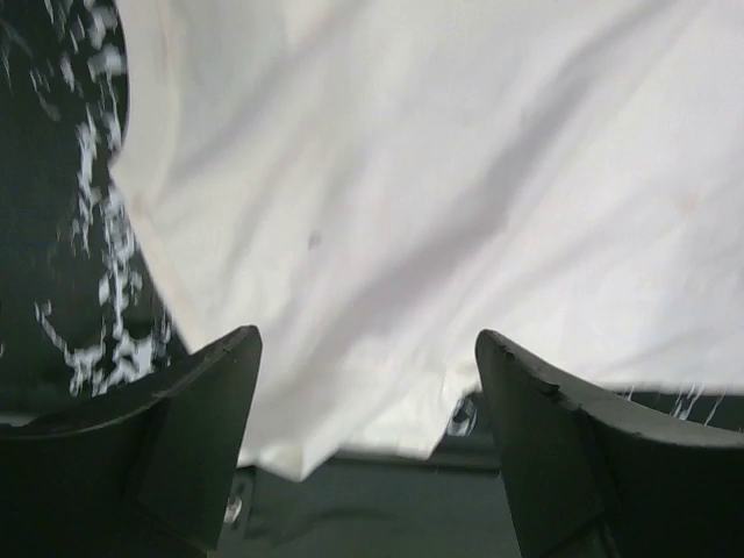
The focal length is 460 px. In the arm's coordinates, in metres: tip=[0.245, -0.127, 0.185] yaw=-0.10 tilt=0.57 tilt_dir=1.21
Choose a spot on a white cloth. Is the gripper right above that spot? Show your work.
White cloth: at (376, 180)
Going straight down, the gripper lands at: (330, 231)
Offset right in the picture ≈ 0.031 m
Offset up in the picture ≈ 0.035 m
Picture right, in the arm's axes = (cos(yaw), sin(yaw)) = (cos(-0.10), sin(-0.10)) = (0.995, -0.100)
Picture up, in the arm's axes = (-sin(yaw), cos(yaw)) = (0.100, 0.995)
Move = offset right · picture right + offset up · picture up = 0.031 · (0.995, -0.100) + 0.035 · (0.100, 0.995) = (0.034, 0.032) m
Goal = tip + move = (0.245, -0.127) + (0.034, 0.032) = (0.279, -0.095) m
Length of the move = √(0.034² + 0.032²) = 0.047 m
Lined up (within 0.02 m)? 0.047 ≥ 0.02, so no
